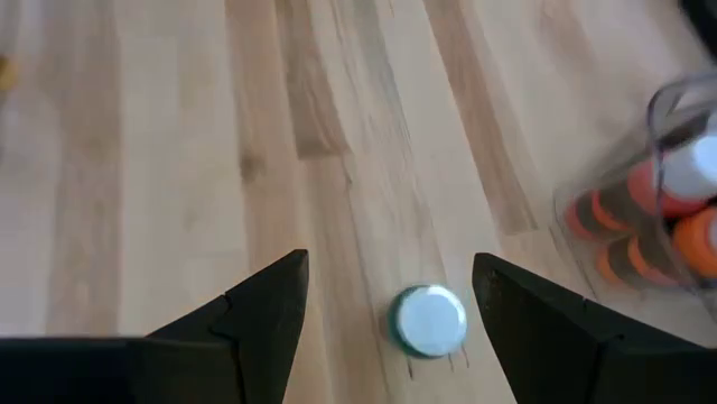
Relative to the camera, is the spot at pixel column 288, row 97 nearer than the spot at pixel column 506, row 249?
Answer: No
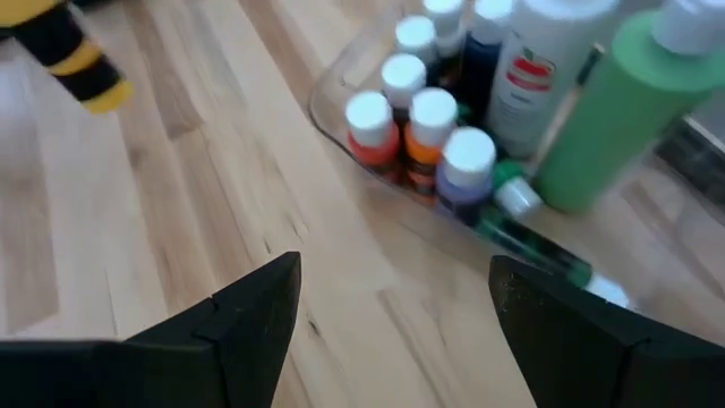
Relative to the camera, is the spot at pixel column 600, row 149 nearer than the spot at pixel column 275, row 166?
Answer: Yes
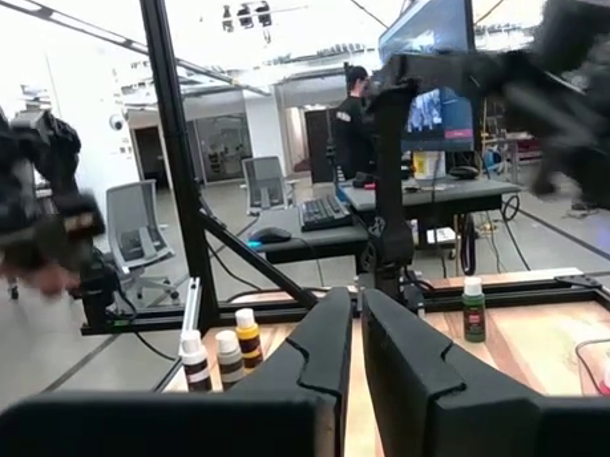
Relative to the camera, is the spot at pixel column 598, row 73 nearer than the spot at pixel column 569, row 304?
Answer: Yes
